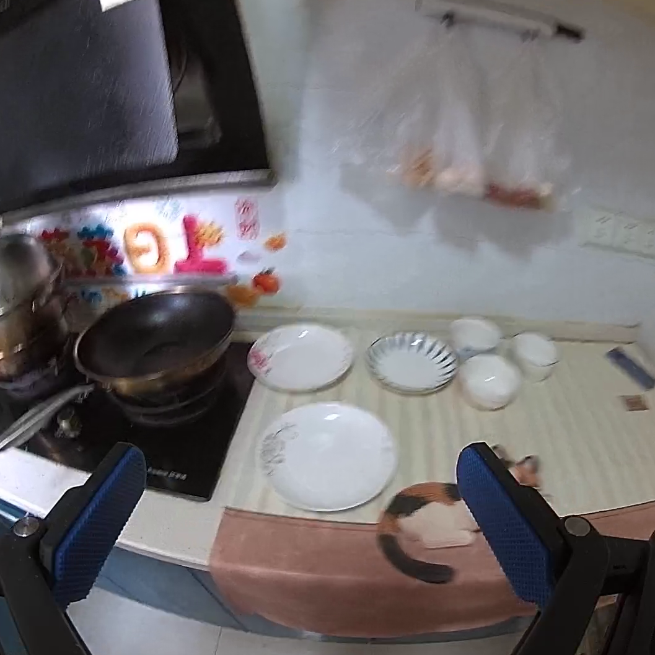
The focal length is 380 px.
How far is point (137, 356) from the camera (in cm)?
68.2
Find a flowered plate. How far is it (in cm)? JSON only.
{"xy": [300, 357], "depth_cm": 77.8}
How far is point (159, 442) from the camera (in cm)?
59.4
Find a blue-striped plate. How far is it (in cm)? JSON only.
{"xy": [412, 360], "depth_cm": 75.0}
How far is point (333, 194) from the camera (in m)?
0.685
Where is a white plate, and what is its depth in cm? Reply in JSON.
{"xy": [328, 456], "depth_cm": 56.6}
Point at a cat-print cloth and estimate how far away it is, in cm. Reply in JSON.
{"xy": [421, 526], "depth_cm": 44.9}
